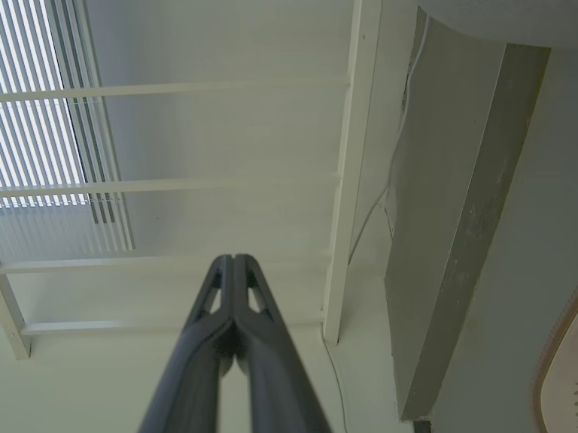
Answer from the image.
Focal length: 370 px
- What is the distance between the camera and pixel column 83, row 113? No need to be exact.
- 30 inches.
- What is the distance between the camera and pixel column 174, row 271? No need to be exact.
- 40 inches.
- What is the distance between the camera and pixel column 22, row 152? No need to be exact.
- 30 inches.
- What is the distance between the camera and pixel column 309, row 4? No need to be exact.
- 35 inches.
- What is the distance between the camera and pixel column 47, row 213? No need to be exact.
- 37 inches.
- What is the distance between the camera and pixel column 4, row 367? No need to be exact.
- 34 inches.
